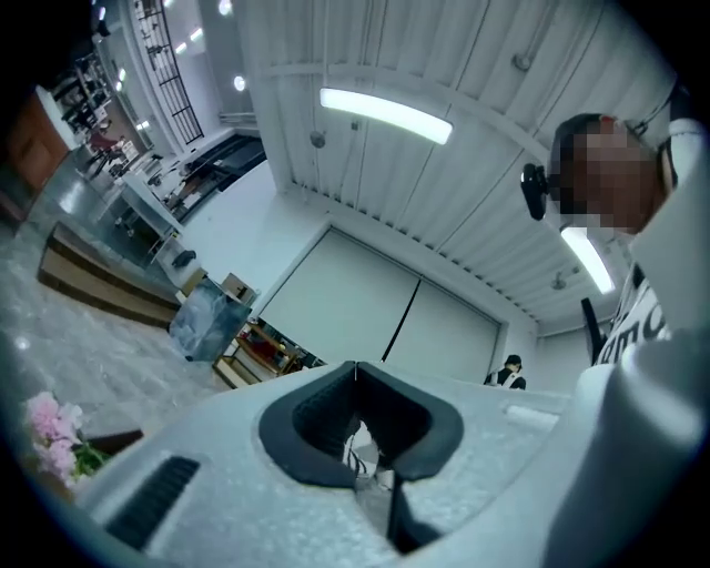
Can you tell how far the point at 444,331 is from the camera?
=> 93.0 inches.
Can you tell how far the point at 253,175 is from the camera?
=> 120.6 inches.
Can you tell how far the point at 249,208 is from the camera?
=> 105.3 inches.
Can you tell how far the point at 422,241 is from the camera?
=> 98.9 inches.
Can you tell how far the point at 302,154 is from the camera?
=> 86.5 inches.
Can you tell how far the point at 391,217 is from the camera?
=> 96.9 inches.
